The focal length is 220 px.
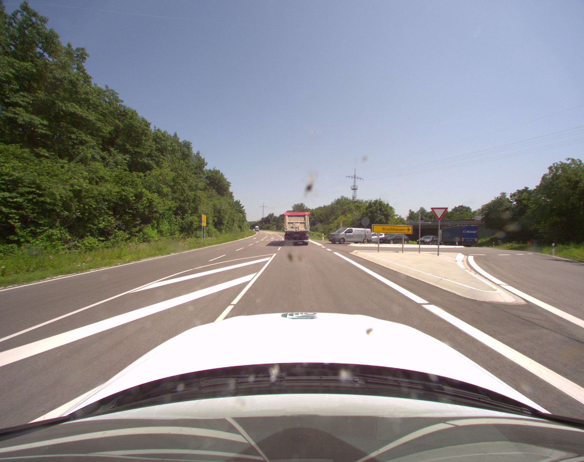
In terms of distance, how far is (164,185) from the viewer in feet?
82.1

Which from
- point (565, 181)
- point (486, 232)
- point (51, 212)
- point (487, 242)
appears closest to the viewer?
point (51, 212)

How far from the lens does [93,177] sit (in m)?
14.7

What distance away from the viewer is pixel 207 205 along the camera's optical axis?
35.9 meters

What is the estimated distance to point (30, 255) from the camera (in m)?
9.57

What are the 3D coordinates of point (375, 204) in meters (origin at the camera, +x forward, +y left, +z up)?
(41.83, -15.25, 4.72)

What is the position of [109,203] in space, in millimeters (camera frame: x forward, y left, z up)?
(15861, 13533, 1885)

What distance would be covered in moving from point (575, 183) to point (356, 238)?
93.2ft

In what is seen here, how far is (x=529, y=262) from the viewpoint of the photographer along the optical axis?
11633mm

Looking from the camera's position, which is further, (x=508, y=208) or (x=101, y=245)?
(x=508, y=208)

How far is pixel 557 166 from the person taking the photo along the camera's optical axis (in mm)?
26561

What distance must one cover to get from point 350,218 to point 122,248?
43.1 metres

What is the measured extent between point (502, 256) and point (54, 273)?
2405 cm

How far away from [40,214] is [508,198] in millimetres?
73305

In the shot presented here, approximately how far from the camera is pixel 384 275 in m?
7.11

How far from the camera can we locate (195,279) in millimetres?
7076

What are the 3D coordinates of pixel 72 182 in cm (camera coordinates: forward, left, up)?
(1299, 1331, 277)

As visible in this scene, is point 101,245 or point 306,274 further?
point 101,245

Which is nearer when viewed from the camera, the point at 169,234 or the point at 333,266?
the point at 333,266

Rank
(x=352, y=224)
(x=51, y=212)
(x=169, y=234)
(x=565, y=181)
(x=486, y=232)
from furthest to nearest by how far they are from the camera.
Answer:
(x=486, y=232) > (x=352, y=224) > (x=565, y=181) > (x=169, y=234) > (x=51, y=212)

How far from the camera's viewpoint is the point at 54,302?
505cm

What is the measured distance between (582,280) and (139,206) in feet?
83.2

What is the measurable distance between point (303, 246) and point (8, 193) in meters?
17.9
